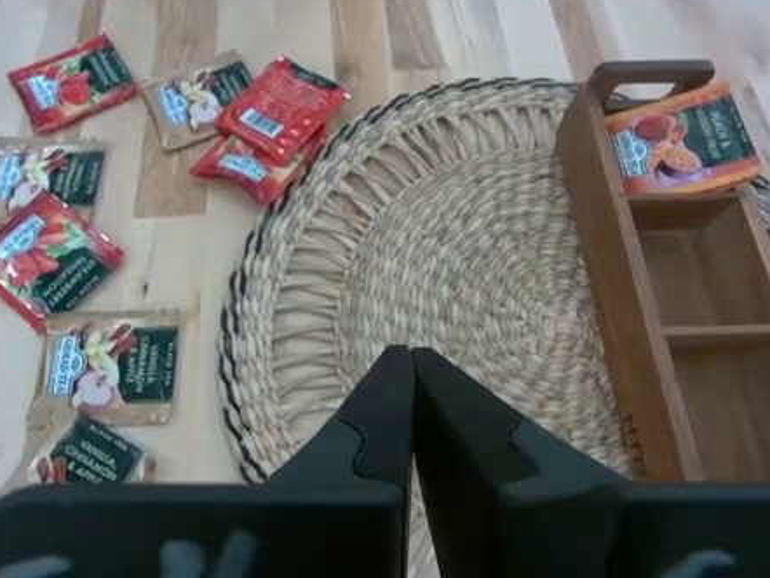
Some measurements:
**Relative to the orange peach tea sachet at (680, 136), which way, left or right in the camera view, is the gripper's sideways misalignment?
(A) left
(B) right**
(A)

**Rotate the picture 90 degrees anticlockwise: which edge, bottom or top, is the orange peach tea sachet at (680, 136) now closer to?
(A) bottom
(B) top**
(B)

